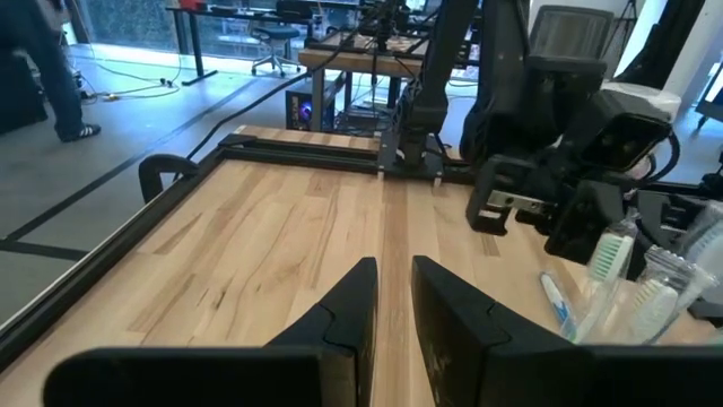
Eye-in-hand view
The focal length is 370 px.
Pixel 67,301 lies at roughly 38 cm from the camera.
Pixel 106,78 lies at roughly 407 cm from the camera.
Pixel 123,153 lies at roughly 267 cm from the camera.
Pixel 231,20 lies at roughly 449 cm from the camera.
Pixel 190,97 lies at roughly 389 cm from the camera.
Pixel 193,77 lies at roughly 447 cm from the camera.
